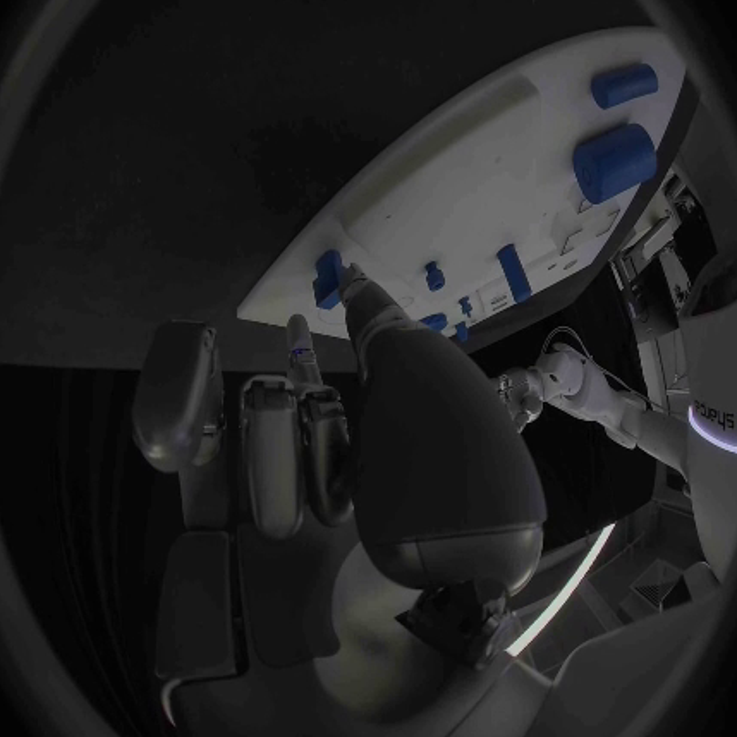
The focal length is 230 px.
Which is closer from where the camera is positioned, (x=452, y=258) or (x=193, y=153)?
(x=193, y=153)

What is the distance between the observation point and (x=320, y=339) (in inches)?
10.99

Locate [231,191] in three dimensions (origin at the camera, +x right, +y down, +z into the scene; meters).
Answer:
(-0.066, -0.069, 0.086)

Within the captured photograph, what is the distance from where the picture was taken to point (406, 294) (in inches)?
9.06

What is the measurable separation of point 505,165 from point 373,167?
0.227 ft

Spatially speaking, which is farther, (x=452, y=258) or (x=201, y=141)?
(x=452, y=258)

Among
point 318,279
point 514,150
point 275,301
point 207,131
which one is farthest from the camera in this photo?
point 275,301

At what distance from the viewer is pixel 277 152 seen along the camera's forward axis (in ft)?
0.260

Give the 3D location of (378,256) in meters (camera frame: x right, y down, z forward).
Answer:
(0.007, -0.055, 0.137)

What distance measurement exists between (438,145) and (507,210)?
73mm

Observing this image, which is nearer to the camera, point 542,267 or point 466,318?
point 542,267

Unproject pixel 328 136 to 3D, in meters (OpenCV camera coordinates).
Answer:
(-0.016, -0.082, 0.081)

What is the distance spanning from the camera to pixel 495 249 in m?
0.163

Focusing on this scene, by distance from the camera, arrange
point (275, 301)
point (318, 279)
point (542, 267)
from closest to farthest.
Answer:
point (318, 279)
point (275, 301)
point (542, 267)

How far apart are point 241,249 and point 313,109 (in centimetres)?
8.1

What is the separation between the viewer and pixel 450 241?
140 millimetres

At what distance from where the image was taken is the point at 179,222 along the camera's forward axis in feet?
0.279

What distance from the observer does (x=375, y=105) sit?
7.3 cm

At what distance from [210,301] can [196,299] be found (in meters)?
0.011

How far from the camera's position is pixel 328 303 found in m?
0.140

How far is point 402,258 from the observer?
0.146 metres

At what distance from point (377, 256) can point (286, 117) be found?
83 mm

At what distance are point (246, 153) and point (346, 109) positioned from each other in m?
0.046
